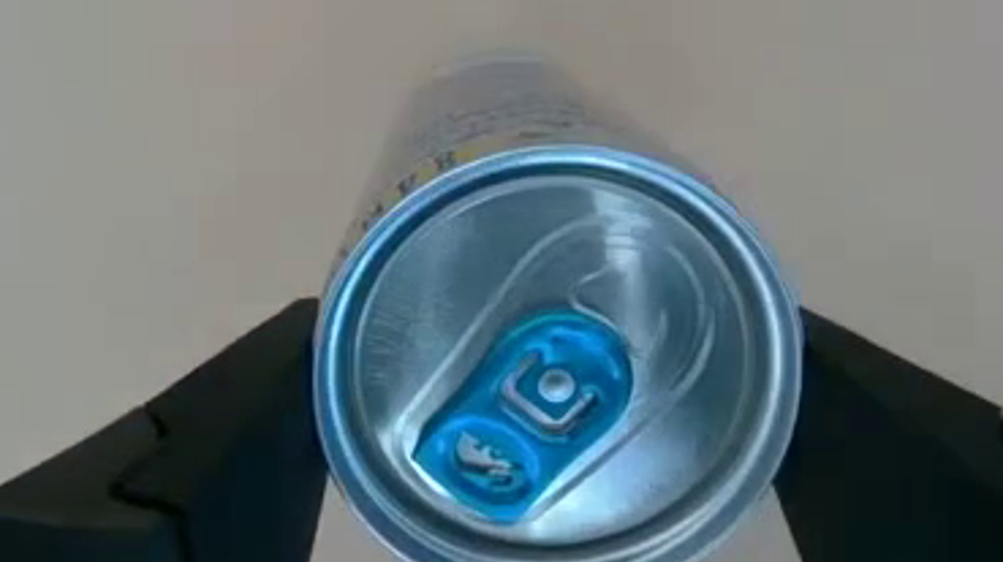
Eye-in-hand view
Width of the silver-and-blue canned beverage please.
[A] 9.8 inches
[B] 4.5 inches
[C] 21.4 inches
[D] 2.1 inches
[D] 2.1 inches
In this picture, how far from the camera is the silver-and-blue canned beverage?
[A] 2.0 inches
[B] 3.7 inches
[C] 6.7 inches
[B] 3.7 inches
